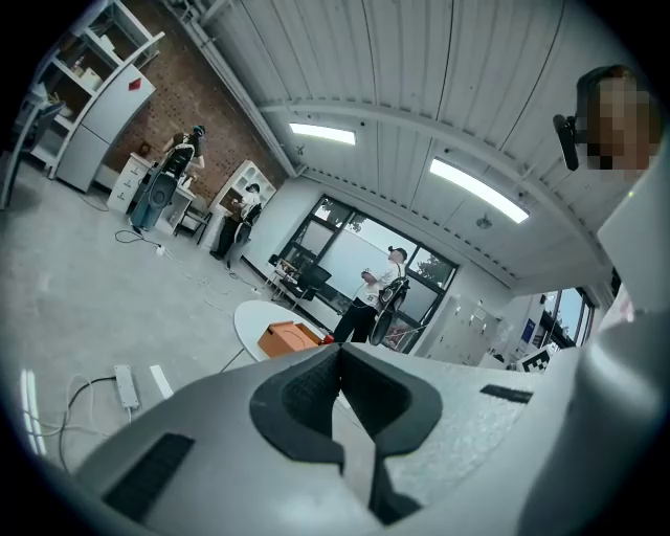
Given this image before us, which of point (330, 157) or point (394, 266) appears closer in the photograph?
point (394, 266)

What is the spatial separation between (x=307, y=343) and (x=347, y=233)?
11.019 ft

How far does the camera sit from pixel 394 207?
3118 mm

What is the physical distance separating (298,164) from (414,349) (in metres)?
5.239

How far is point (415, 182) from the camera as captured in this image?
227.6cm

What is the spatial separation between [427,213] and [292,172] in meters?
3.341

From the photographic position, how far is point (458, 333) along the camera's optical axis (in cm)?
203.9

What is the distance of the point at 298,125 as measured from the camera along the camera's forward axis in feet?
6.423

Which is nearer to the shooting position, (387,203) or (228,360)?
(228,360)

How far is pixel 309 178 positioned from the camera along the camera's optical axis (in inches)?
152.74

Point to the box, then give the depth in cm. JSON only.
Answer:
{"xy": [289, 338], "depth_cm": 44.0}

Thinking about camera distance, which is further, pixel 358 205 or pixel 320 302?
pixel 358 205

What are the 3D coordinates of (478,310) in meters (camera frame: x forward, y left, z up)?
(2.030, -2.348, -0.725)

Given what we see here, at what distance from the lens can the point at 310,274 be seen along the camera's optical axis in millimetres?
2854

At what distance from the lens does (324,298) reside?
3402 mm

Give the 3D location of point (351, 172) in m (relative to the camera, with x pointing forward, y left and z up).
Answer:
(3.056, -0.329, 1.989)

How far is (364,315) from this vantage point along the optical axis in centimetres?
180.7

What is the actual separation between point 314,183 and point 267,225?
161.9 cm
